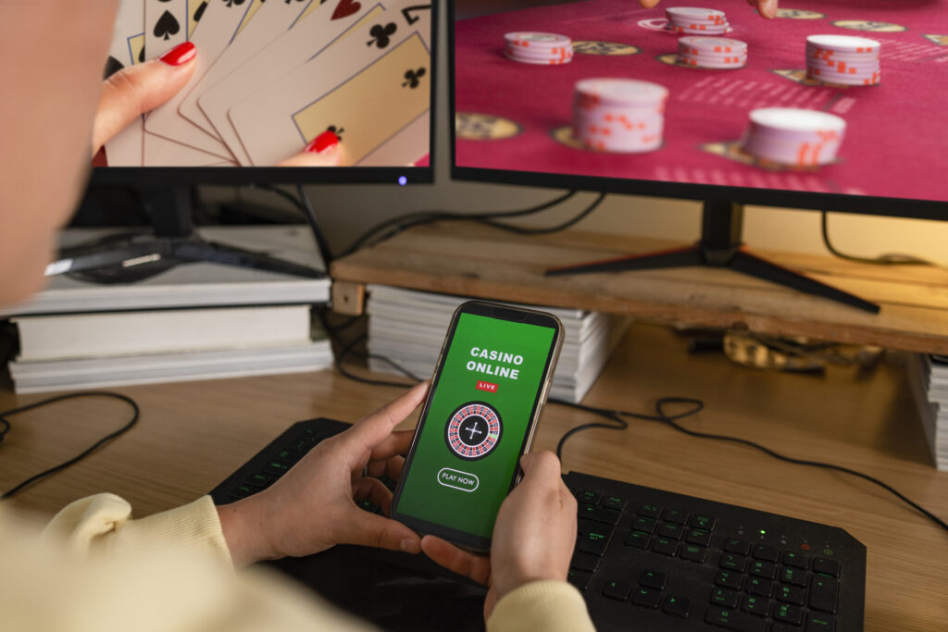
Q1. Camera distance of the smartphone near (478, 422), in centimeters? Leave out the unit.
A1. 92.2

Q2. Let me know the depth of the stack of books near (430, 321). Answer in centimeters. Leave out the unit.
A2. 119.1

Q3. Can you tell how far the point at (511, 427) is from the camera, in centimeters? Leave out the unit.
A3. 91.4

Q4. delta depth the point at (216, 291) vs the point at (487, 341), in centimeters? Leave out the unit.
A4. 23.5

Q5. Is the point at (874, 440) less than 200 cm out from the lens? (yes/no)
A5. yes

